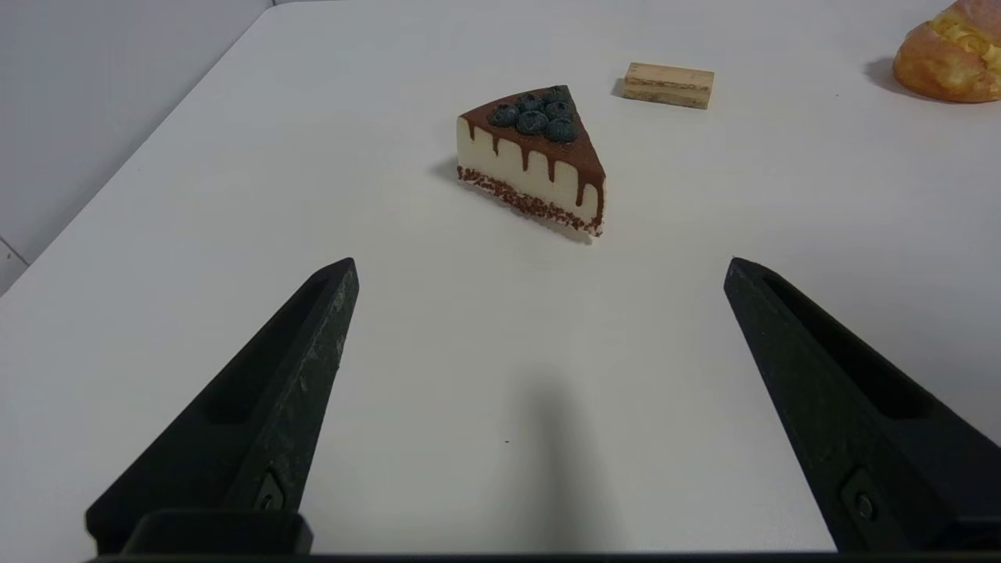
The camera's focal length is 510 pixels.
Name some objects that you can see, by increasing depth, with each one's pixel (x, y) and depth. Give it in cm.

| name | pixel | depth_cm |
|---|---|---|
| chocolate cake slice | [532, 150] | 24.3 |
| golden bread bun | [955, 55] | 33.1 |
| small wooden block | [686, 87] | 34.3 |

